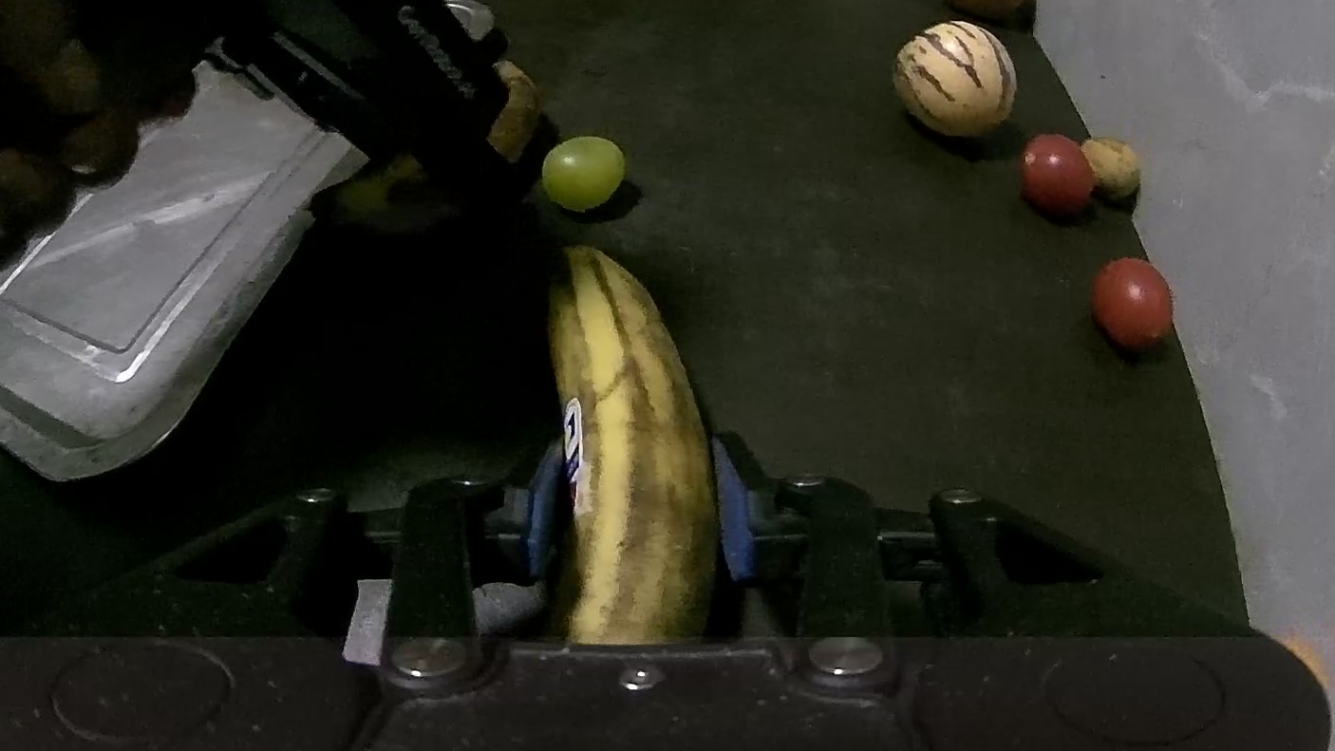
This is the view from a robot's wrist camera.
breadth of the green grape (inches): 1.1
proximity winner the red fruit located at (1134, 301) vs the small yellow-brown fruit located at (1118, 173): red fruit
